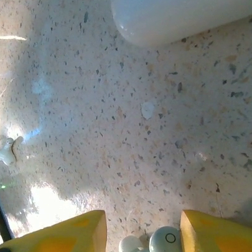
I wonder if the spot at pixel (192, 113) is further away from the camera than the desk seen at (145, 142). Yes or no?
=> no
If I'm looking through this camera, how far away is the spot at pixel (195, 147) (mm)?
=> roughly 90 mm
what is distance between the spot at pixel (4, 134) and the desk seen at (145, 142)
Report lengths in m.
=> roughly 0.227 m
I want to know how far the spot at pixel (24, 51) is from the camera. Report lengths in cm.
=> roughly 20.2 cm
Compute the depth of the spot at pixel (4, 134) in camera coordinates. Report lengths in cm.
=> roughly 28.3 cm
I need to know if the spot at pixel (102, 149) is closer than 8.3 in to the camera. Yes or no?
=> yes
